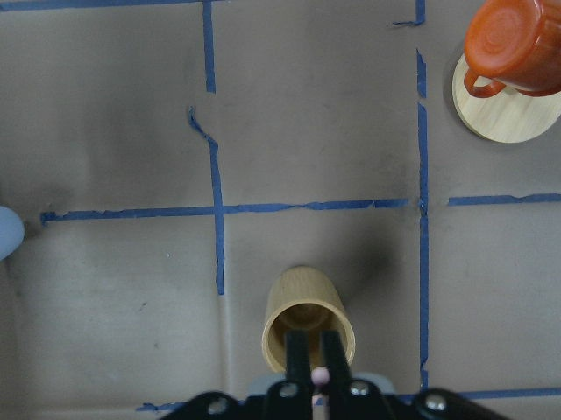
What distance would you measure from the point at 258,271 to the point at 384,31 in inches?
12.02

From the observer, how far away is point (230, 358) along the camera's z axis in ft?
1.59

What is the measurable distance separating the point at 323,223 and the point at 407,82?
7.24 inches

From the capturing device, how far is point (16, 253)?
1.552ft

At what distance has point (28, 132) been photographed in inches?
18.11

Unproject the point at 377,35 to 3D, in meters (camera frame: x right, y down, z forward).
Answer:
(0.101, -0.190, 0.447)

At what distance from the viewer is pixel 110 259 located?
473mm

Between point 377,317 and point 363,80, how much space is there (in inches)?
10.75

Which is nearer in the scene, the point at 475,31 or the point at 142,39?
the point at 475,31

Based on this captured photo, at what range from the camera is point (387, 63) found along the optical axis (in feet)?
1.48

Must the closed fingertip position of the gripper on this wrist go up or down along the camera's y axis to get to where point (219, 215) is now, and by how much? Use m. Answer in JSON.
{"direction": "up", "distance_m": 0.050}

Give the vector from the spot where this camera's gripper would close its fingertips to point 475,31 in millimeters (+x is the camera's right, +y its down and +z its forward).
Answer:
(141, -201, 164)

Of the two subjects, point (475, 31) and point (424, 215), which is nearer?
point (475, 31)

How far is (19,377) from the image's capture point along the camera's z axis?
48.8cm

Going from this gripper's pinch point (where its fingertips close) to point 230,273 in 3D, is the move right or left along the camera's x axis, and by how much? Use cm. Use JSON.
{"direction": "left", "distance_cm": 7.6}

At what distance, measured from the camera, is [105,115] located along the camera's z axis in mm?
457

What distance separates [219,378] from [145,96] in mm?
341

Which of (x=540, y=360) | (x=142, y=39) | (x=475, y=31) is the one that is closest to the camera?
(x=475, y=31)

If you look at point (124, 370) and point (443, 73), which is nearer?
point (443, 73)

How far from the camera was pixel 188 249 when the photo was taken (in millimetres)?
471

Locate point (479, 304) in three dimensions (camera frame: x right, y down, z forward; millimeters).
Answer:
(227, 115, 475)

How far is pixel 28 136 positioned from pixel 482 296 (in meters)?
0.56

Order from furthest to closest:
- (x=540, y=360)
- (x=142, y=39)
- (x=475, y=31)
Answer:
(x=540, y=360), (x=142, y=39), (x=475, y=31)

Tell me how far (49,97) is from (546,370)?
0.66m

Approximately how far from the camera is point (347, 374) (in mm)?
125

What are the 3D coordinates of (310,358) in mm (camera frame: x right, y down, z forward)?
(25, 149, 400)

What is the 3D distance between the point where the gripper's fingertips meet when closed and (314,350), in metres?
0.27
